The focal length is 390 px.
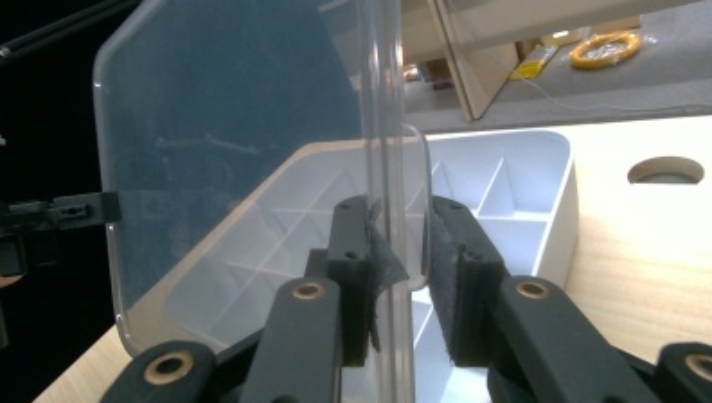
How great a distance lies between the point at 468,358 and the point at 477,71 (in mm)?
1861

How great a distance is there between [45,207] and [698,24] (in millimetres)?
2253

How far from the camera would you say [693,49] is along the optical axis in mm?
1501

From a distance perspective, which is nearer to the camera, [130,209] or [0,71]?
[130,209]

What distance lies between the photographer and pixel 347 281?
76mm

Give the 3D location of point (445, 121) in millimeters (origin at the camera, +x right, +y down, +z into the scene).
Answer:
(439, -395, 1921)

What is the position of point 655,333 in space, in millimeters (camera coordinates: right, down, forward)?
(180, 80, 231)

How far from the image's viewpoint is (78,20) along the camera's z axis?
1.036 meters

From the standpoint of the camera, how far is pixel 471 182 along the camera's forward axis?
361 mm

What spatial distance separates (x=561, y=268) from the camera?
26.5 cm

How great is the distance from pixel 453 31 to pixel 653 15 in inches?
41.95

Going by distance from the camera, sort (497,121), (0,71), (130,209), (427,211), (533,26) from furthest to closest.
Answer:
1. (497,121)
2. (533,26)
3. (0,71)
4. (130,209)
5. (427,211)

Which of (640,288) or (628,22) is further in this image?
(628,22)

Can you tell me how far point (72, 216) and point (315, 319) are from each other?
0.301 metres

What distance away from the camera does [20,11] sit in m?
0.980

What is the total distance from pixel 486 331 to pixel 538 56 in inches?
88.54

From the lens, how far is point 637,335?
0.770 feet

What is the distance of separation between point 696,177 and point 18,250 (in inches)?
20.58

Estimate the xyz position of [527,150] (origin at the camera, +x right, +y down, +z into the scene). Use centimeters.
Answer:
(13.9, -4.2, 31.5)

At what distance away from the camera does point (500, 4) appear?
55.21 inches

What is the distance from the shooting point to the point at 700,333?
0.221m

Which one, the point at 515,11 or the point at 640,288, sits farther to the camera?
the point at 515,11

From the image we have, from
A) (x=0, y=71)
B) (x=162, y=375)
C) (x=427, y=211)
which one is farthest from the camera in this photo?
(x=0, y=71)
